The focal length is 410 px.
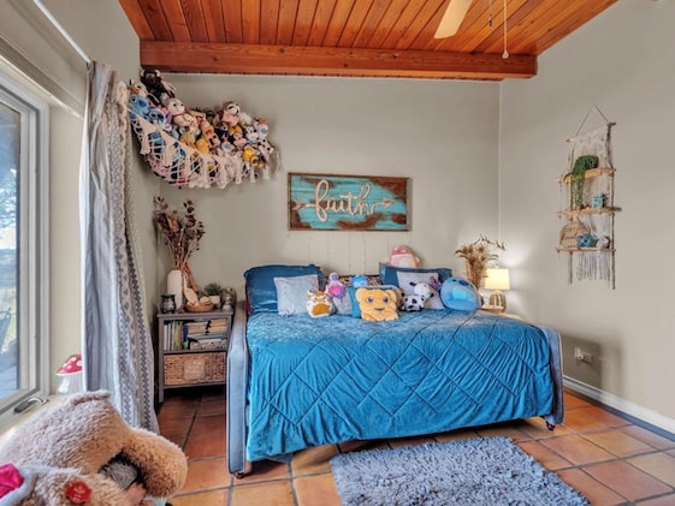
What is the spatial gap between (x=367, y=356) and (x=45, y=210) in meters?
1.74

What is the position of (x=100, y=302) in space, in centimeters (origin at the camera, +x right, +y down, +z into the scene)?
(-111, 23, 193)

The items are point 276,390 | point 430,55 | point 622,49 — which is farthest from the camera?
point 430,55

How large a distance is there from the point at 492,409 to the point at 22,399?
237cm

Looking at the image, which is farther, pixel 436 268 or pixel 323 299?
pixel 436 268

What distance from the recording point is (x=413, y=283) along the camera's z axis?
127 inches

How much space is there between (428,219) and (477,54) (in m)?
1.44

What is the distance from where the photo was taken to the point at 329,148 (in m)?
3.62

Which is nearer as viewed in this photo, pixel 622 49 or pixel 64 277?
pixel 64 277

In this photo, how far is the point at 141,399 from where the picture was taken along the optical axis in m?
2.11

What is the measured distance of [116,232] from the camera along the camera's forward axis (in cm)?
197

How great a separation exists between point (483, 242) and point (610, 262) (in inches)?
49.2

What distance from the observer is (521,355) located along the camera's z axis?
2.34 m

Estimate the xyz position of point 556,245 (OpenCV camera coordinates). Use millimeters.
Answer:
(1750, -58, 3205)

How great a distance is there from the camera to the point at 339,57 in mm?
3178

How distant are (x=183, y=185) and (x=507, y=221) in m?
2.90

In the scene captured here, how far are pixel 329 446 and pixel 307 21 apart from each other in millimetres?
2765

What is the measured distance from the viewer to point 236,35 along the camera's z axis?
302 cm

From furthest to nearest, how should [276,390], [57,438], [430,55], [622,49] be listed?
[430,55], [622,49], [276,390], [57,438]

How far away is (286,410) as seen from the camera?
202 centimetres

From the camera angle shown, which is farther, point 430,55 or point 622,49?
point 430,55

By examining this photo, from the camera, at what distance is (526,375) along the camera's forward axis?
92.5 inches

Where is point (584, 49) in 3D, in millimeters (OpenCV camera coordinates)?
(1812, -1493, 2942)
